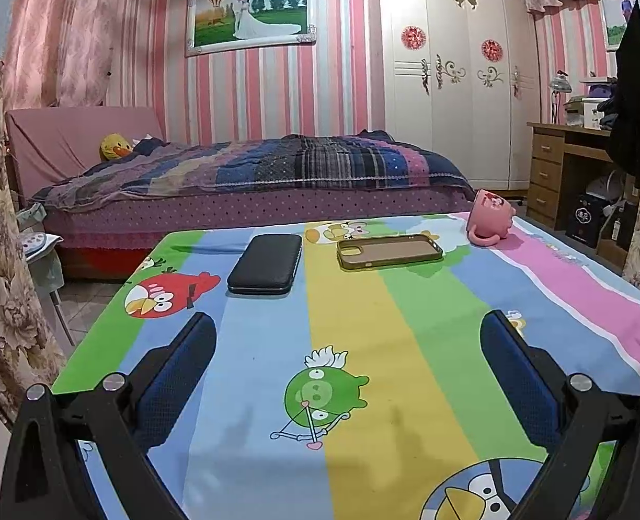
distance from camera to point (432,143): 2.463 meters
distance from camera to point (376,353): 0.283 meters
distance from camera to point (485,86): 2.253 meters
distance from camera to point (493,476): 0.150 meters
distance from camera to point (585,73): 1.600 meters
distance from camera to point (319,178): 1.199 meters
